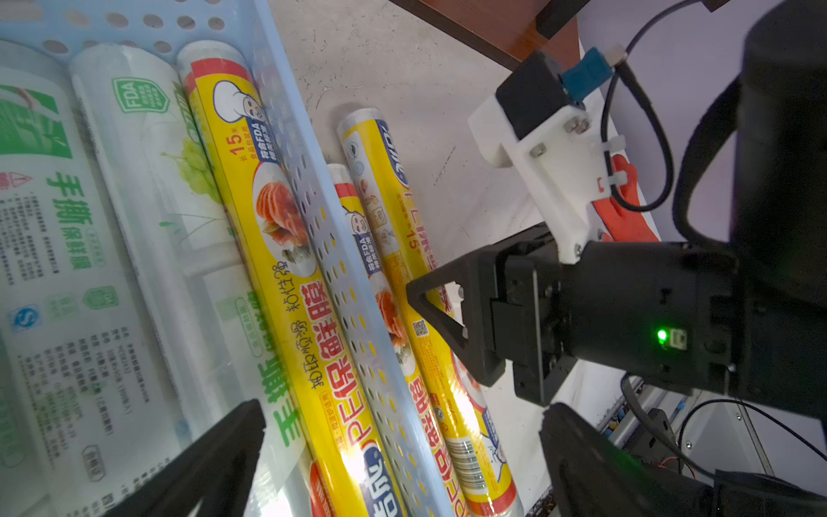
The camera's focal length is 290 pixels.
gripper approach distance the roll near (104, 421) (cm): 1.7
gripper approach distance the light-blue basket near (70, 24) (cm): 11.1
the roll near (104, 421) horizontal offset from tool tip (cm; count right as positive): -12.8
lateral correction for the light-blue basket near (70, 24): left
